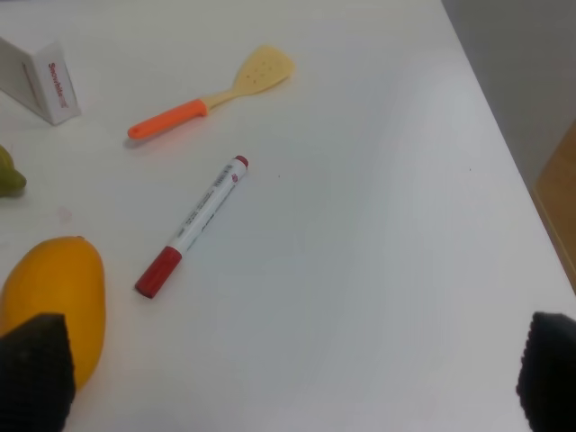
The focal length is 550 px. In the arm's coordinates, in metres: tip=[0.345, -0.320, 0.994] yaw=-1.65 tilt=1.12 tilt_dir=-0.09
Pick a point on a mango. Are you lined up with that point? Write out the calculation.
Mango: pixel (49, 298)
Spot straight below the gripper: below the image
Error right in the image ≈ -0.137 m
Error up in the image ≈ 0.129 m
Image right, in the arm's axes = (cos(yaw), sin(yaw)) = (cos(-1.65), sin(-1.65)) = (-0.079, -0.997)
Image up, in the arm's axes = (-sin(yaw), cos(yaw)) = (0.997, -0.079)
Move = error right × image right + error up × image up = -0.137 × (-0.079, -0.997) + 0.129 × (0.997, -0.079) = (0.139, 0.126) m
New position = tip + move = (0.345, -0.320) + (0.139, 0.126) = (0.484, -0.194) m
Distance to move = √(0.139² + 0.126²) = 0.188 m
Lined up (within 0.02 m)? 0.188 ≥ 0.02, so no
